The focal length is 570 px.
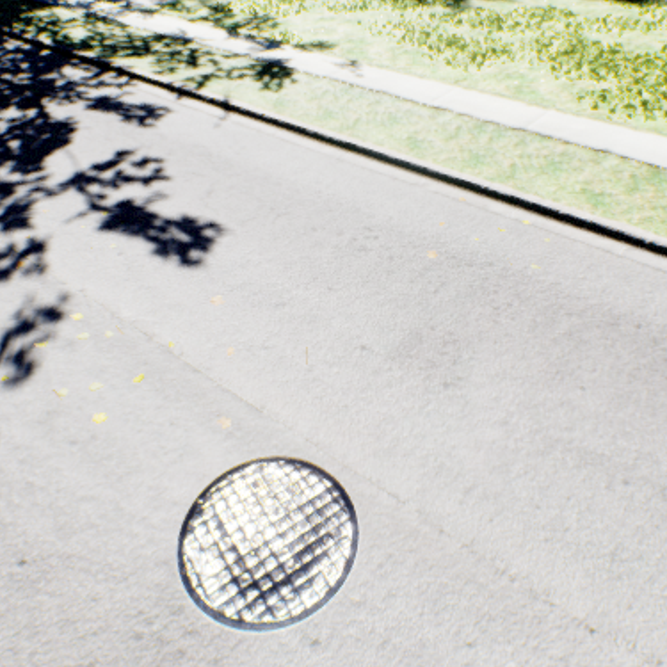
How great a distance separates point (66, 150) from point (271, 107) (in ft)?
10.5

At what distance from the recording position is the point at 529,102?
9.47 m

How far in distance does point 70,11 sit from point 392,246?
42.5ft

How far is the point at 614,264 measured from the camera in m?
6.10

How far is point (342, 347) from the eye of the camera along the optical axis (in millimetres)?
5150

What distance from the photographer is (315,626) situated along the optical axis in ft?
11.5

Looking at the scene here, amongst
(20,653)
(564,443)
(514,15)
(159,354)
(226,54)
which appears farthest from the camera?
(514,15)

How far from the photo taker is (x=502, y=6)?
15.7 metres

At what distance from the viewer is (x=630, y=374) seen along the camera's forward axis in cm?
488

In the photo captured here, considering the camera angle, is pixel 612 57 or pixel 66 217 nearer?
pixel 66 217

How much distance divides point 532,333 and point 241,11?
1358 centimetres

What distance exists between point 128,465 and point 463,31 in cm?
1344

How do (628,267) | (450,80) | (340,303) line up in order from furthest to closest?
(450,80) → (628,267) → (340,303)

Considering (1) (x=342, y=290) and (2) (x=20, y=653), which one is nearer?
(2) (x=20, y=653)

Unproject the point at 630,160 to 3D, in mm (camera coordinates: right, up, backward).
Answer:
(4277, 2494, -7748)

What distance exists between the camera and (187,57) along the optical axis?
1122 centimetres

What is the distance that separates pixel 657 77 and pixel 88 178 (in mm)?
10944

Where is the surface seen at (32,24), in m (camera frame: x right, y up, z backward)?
(-7.13, 7.38, -13.09)

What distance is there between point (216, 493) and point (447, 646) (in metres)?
1.74

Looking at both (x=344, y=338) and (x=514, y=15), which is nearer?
(x=344, y=338)

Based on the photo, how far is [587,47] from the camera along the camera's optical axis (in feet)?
40.6

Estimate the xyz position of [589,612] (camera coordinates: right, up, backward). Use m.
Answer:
(1.52, -1.62, -3.51)

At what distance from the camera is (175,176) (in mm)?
7575
